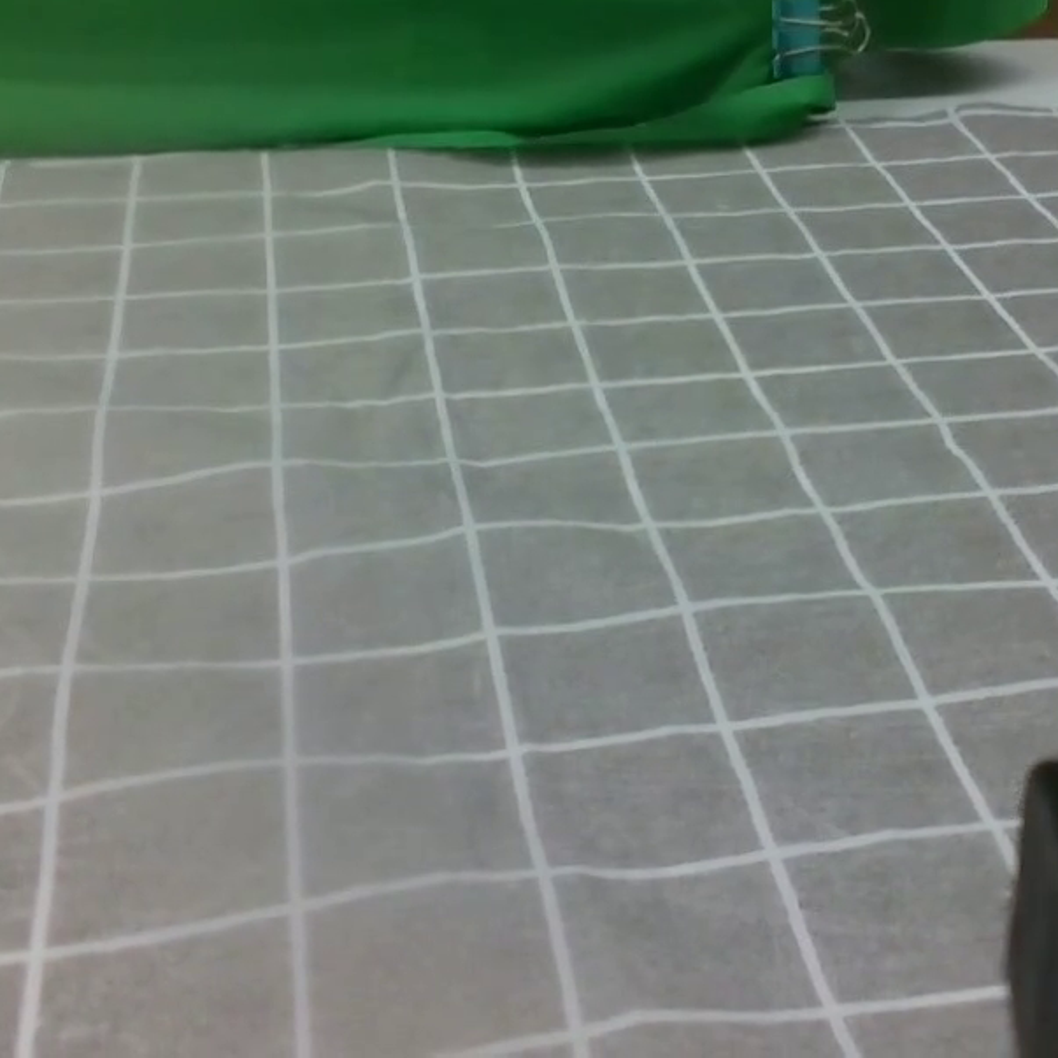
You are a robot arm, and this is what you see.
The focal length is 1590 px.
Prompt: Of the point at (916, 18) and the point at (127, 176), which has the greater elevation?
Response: The point at (916, 18)

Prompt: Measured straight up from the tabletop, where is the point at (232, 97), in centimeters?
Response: 1.7 centimeters

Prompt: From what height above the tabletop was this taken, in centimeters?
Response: 22.8 centimeters

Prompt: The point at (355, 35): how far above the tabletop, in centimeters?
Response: 3.8 centimeters

